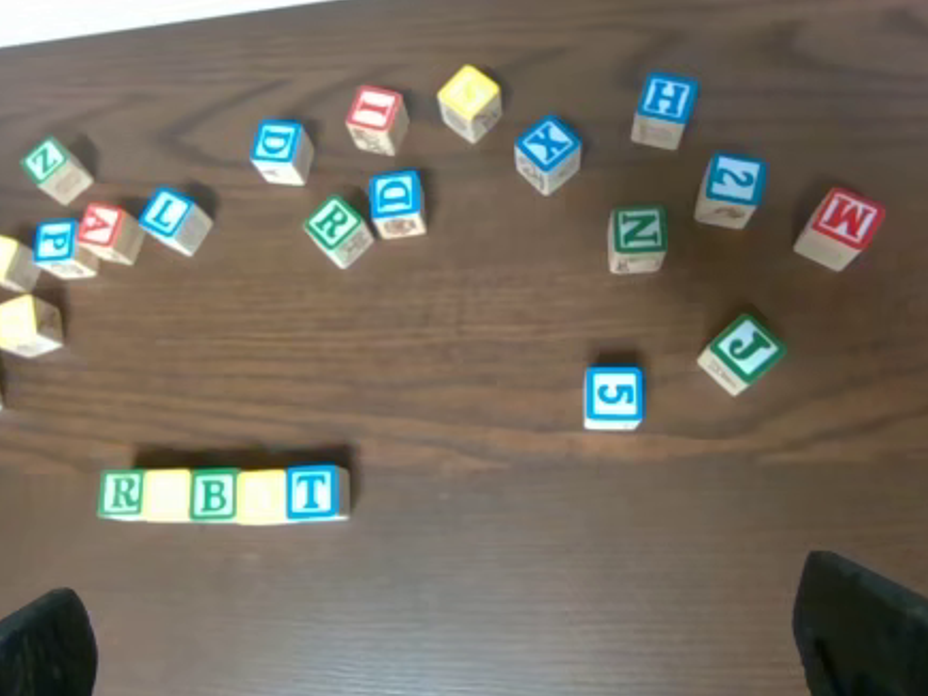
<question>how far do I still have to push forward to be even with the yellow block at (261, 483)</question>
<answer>27.1cm</answer>
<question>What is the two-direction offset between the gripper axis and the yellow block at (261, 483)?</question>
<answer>9.6cm left; 15.4cm down</answer>
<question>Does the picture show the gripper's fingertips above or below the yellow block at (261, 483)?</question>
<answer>below</answer>
